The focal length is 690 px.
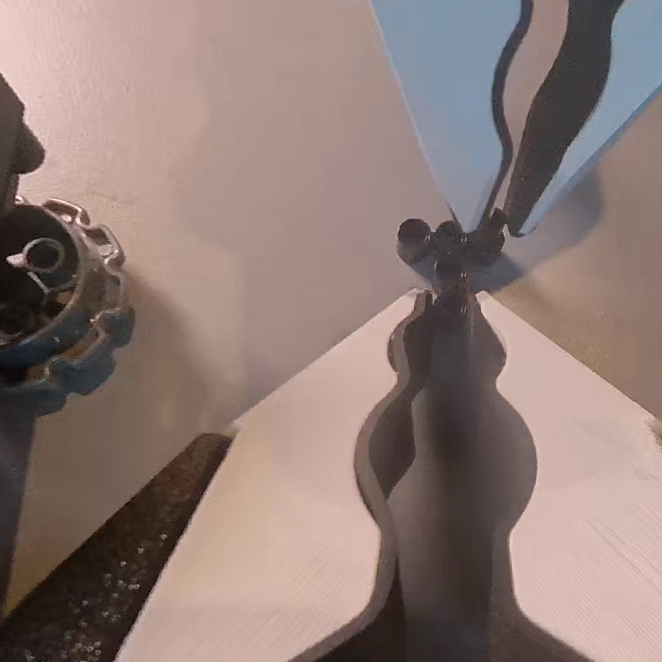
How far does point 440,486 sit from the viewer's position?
143mm

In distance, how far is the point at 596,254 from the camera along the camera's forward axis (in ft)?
0.516

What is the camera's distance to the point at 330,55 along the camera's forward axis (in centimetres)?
17.6

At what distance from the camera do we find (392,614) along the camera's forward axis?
0.072m

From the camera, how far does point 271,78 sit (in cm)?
17.4

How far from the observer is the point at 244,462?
0.310ft

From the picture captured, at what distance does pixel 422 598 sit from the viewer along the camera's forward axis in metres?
0.136

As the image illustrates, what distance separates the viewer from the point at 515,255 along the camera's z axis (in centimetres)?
15.8
